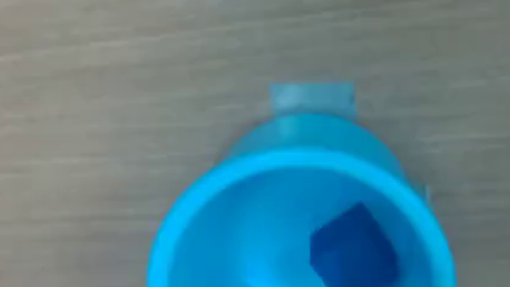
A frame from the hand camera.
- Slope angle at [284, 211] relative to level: 2 deg
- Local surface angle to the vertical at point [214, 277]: 7 deg
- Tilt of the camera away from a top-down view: 19 deg
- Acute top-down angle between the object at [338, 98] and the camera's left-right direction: 2 deg
